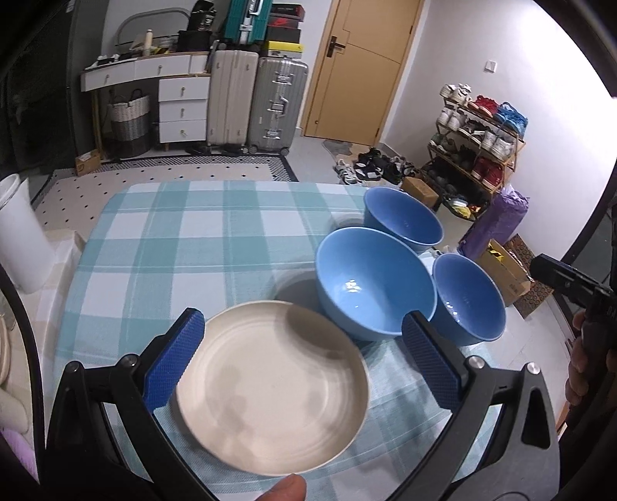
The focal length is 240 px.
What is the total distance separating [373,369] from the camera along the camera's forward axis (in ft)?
0.98

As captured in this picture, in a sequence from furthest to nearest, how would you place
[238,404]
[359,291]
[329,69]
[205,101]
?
1. [329,69]
2. [205,101]
3. [359,291]
4. [238,404]

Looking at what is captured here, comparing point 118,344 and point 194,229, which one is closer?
point 118,344

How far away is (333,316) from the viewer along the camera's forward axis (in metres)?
0.28

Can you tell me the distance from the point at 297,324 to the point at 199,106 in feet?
6.04

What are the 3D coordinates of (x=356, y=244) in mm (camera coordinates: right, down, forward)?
(90, 7, 384)

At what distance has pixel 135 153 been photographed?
1.53 m

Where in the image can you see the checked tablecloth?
[162, 246]

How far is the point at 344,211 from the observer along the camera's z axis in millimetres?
589

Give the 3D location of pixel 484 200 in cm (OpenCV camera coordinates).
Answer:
(147.6, -32.1, 147.8)

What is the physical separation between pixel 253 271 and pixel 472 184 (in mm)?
2028

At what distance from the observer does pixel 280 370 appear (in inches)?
10.64

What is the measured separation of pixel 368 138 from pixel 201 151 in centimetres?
211.0

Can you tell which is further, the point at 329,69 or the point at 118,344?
the point at 329,69

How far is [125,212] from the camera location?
0.41m

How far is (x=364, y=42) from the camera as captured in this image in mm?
1863

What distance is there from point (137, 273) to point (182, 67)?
5.654ft

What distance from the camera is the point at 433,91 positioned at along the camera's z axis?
2.02 meters
